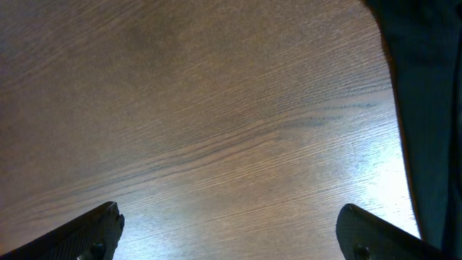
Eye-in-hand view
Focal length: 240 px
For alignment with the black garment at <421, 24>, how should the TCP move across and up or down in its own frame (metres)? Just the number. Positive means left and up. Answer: -0.162, 0.070
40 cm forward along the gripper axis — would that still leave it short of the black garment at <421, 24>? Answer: no
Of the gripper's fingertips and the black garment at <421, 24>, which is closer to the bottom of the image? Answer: the gripper's fingertips
